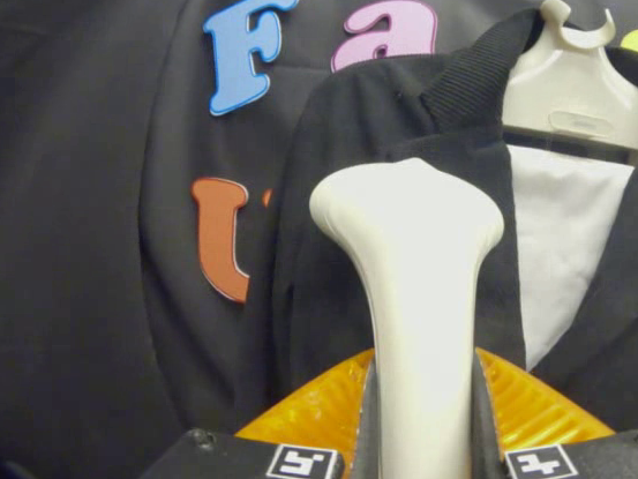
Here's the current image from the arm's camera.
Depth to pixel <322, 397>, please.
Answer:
approx. 0.112 m
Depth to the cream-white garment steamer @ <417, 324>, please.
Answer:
approx. 0.122 m
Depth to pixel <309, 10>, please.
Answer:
approx. 0.683 m
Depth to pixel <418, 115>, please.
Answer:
approx. 0.218 m
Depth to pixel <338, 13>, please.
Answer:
approx. 0.663 m
